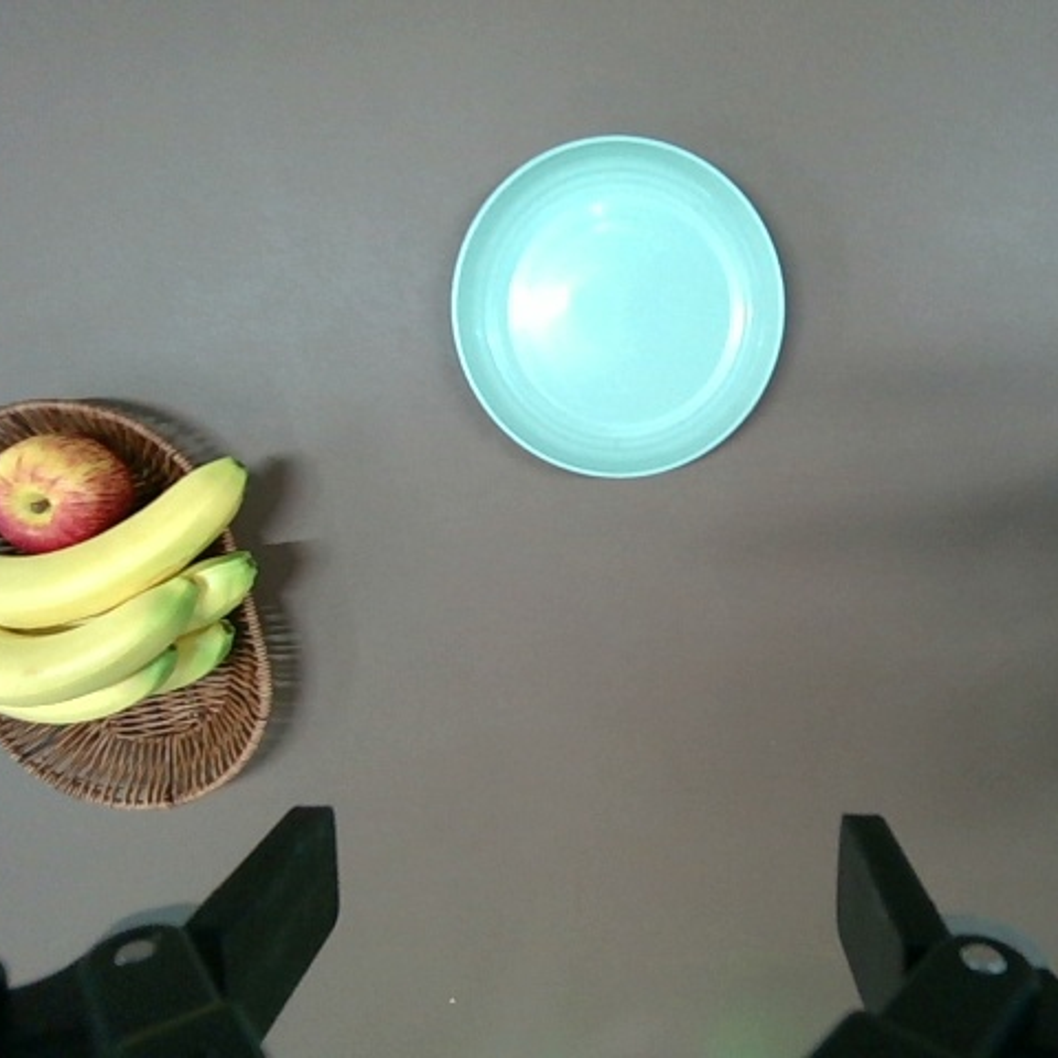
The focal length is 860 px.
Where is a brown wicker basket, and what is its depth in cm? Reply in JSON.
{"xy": [159, 754], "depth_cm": 59.0}
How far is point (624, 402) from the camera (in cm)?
54.1
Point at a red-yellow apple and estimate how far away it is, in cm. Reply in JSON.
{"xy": [56, 490], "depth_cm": 49.1}
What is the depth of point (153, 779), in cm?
58.6
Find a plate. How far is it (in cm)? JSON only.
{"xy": [620, 281], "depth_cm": 52.4}
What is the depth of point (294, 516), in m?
0.565
